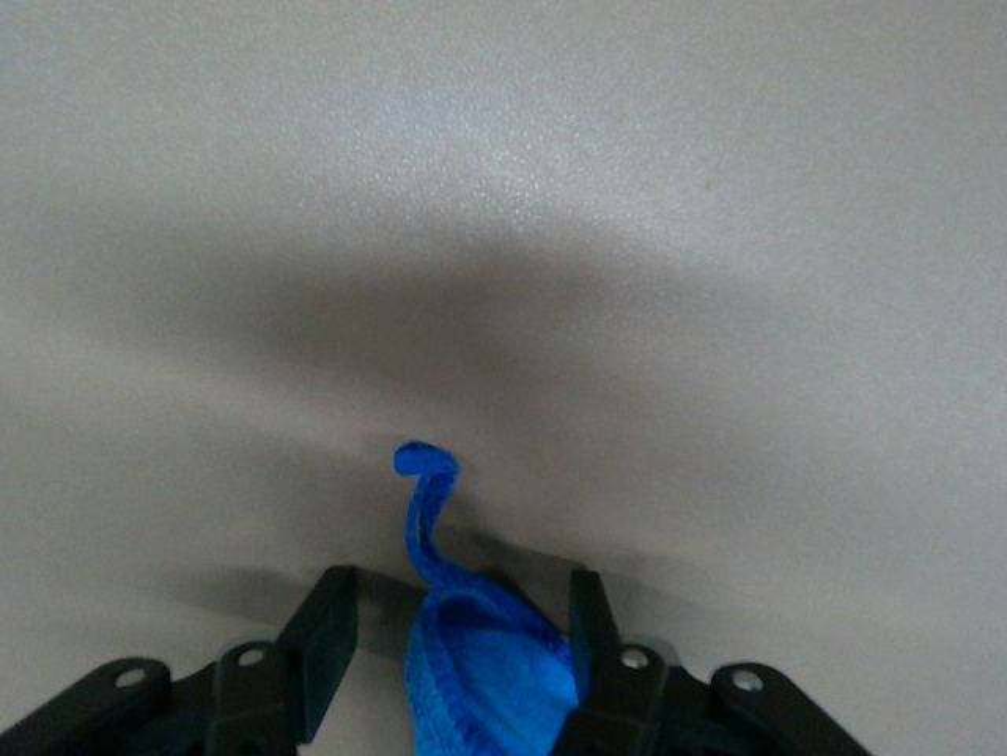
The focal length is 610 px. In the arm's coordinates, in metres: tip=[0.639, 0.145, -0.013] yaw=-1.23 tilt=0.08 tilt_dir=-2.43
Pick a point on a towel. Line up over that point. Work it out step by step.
Towel: pixel (471, 671)
Spot straight below the gripper: (467, 602)
Error right in the image ≈ 0.001 m
Error up in the image ≈ -0.003 m
Image right, in the arm's axes = (cos(yaw), sin(yaw)) = (cos(-1.23), sin(-1.23)) = (0.334, -0.942)
Image up, in the arm's axes = (-sin(yaw), cos(yaw)) = (0.942, 0.334)
Move = error right * image right + error up * image up = 0.001 * (0.334, -0.942) + (-0.003) * (0.942, 0.334) = (-0.002, -0.002) m
New position = tip + move = (0.639, 0.145) + (-0.002, -0.002) = (0.637, 0.143) m
Distance to move = sqrt((-0.002)^2 + (-0.002)^2) = 0.003 m
Lined up before moving (within 0.02 m)? 0.003 < 0.02, so yes
